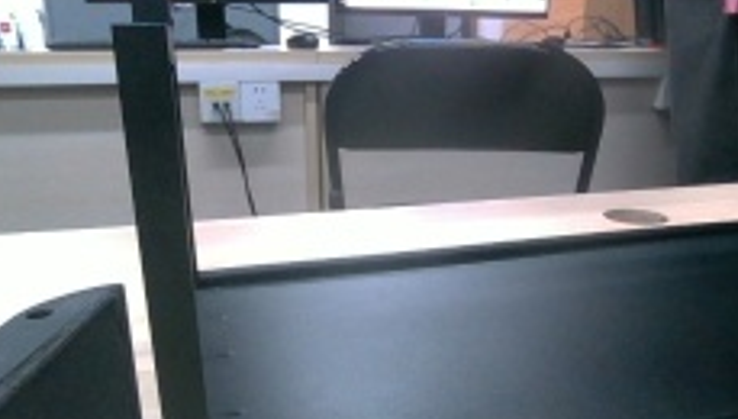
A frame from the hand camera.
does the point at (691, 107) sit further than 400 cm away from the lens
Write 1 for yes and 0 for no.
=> 0
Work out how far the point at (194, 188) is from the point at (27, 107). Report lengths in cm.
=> 36.3 cm
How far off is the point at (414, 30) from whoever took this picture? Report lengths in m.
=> 2.048 m
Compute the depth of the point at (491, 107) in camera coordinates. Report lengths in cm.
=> 107.7 cm
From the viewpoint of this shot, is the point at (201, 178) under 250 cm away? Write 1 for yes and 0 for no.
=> 1
